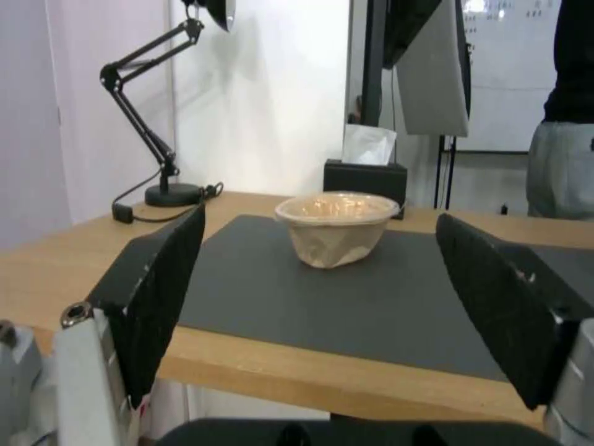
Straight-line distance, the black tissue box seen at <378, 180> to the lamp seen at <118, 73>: 685 mm.
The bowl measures 147 mm across.
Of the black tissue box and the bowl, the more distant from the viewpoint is the black tissue box.
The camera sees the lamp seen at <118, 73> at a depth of 762 mm.
